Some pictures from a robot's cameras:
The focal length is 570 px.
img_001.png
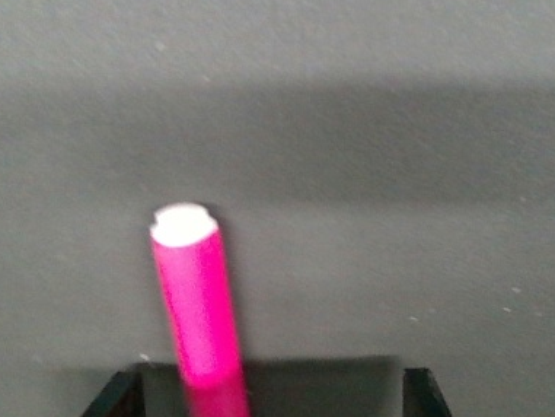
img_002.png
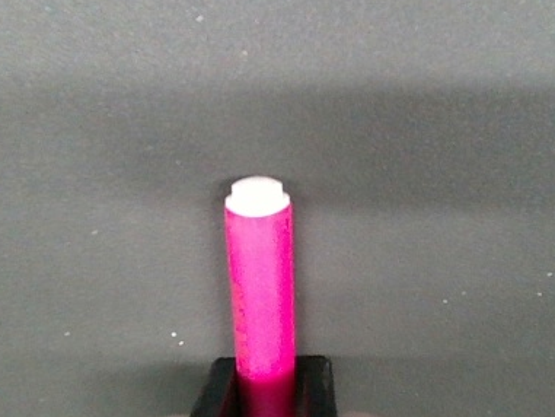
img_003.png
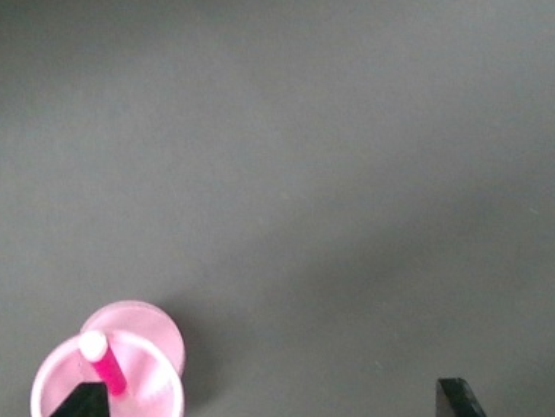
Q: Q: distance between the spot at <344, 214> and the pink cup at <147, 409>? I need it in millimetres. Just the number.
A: 210
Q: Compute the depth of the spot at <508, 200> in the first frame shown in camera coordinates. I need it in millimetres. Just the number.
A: 138
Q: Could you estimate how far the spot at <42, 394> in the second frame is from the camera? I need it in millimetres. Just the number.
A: 161
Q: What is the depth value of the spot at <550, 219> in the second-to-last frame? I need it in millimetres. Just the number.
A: 138
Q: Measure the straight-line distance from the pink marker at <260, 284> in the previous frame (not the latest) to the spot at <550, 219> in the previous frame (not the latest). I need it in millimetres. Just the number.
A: 74
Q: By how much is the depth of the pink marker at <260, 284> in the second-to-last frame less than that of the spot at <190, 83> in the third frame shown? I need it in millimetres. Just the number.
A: 306
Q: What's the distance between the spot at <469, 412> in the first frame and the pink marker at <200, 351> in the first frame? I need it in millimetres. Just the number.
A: 80
